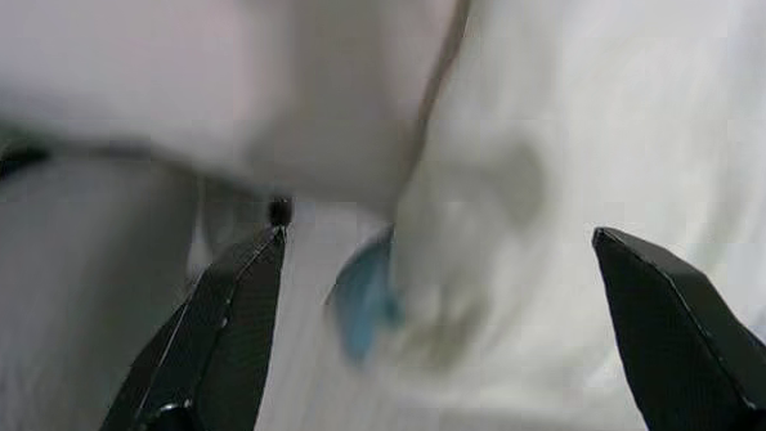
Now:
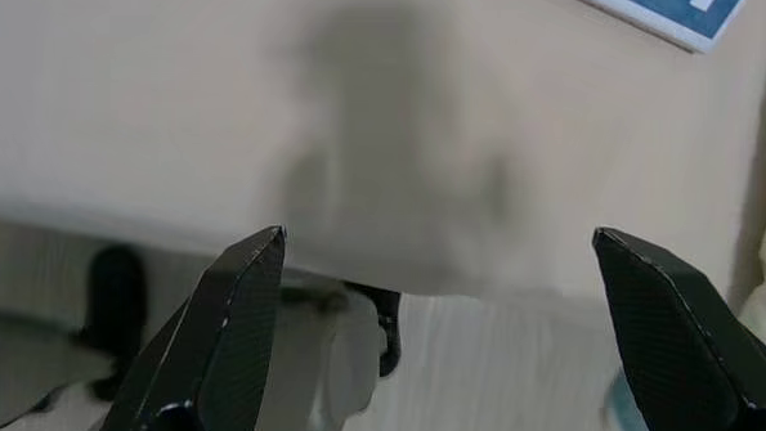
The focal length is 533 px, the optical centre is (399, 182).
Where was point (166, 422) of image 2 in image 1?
on the gripper
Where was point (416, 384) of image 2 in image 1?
hidden
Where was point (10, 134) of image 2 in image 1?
out of view
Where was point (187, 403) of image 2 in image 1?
on the gripper
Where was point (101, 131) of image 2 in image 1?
out of view
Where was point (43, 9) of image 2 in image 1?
out of view
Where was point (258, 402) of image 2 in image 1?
on the gripper
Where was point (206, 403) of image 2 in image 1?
on the gripper
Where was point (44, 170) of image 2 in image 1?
out of view
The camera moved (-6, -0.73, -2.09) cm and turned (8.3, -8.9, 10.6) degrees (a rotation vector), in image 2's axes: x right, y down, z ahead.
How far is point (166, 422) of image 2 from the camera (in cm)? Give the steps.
Match in image 1: it moves with the camera, so can't triangulate
Estimated depth ≈ 6.5 cm
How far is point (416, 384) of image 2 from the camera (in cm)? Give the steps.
Match in image 1: hidden, so can't triangulate
Estimated depth ≈ 97.0 cm
